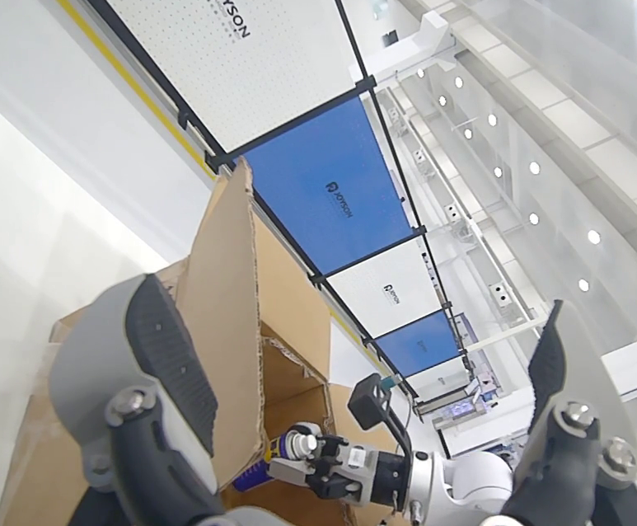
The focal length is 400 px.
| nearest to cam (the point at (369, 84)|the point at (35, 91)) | The point at (35, 91). |
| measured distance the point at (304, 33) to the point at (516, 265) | 877 centimeters. |
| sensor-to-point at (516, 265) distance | 929 centimeters. |
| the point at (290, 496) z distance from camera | 50 centimeters. |
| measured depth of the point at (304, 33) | 217 centimeters. |
